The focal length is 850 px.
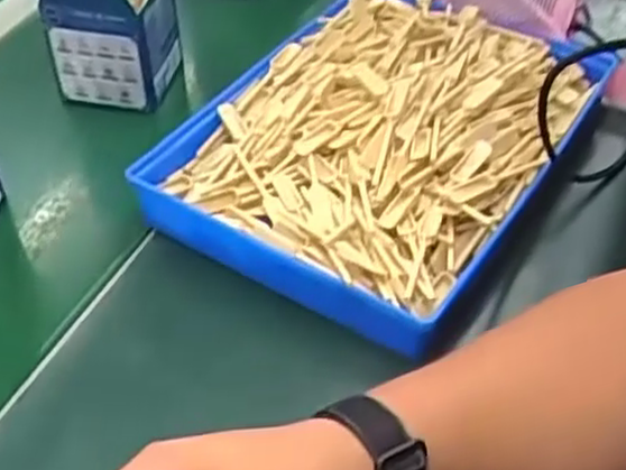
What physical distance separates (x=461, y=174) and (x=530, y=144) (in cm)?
6.2

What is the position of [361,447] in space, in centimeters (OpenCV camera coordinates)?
(2.1, 8.9, 35.4)

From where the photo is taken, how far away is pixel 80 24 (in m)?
0.626

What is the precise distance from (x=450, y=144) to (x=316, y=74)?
0.127 m

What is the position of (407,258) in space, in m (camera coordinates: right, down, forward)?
(0.057, 0.014, 0.510)

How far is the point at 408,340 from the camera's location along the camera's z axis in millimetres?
492

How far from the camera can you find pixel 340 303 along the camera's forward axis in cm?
50.5

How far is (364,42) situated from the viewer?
65.8 cm

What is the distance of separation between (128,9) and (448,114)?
23.4 cm

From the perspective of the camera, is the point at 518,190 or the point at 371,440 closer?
the point at 371,440

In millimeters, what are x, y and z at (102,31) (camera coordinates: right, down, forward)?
(-153, -148, 624)

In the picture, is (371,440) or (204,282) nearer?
(371,440)

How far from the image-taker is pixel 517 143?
1.886 feet

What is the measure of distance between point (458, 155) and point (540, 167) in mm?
57

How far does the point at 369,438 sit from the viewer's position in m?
0.362

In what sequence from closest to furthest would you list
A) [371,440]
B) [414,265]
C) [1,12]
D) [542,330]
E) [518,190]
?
1. [371,440]
2. [542,330]
3. [414,265]
4. [518,190]
5. [1,12]

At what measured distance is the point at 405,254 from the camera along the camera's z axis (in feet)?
1.694

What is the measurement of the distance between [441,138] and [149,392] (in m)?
0.249

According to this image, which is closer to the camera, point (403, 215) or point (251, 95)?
point (403, 215)

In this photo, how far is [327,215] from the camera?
54.2 centimetres

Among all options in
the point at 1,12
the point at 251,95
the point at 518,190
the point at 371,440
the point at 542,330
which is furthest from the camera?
the point at 1,12

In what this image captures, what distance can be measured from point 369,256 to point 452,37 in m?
0.223

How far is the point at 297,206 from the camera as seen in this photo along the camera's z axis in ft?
1.828
